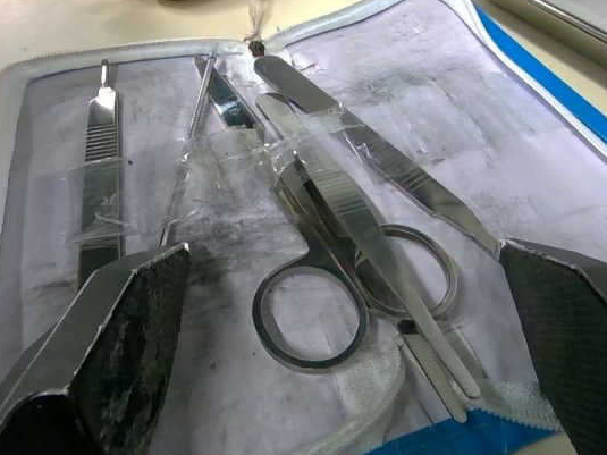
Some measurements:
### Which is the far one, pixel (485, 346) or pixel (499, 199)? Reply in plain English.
Of pixel (485, 346) and pixel (499, 199), the more distant from the viewpoint is pixel (499, 199).

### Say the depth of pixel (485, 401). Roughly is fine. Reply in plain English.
The camera sees pixel (485, 401) at a depth of 8 centimetres.

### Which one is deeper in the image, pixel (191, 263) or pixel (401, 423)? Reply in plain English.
Between pixel (401, 423) and pixel (191, 263), the more distant from the lens is pixel (191, 263).

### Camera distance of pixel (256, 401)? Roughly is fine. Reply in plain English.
From where the picture was taken, pixel (256, 401) is about 8 centimetres away.

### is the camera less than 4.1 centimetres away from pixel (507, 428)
No

